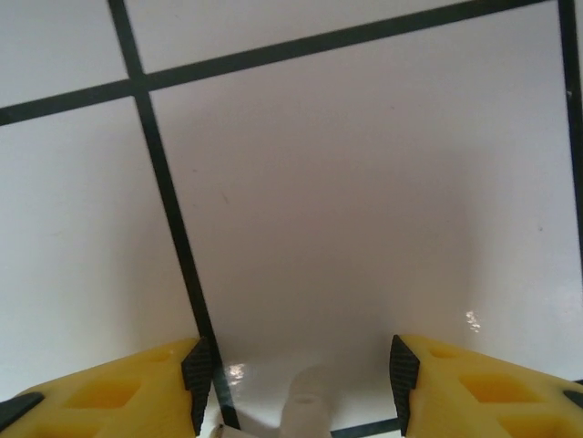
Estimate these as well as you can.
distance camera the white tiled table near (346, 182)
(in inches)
Around 3.4 in

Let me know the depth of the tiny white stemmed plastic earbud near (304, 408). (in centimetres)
Around 9.5 cm

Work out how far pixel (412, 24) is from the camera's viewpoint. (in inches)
Around 3.2 in

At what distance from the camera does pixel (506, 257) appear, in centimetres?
Around 9.1 cm

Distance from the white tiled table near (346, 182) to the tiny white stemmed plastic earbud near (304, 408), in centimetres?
Around 6.0 cm

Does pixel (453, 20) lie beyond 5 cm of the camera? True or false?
True

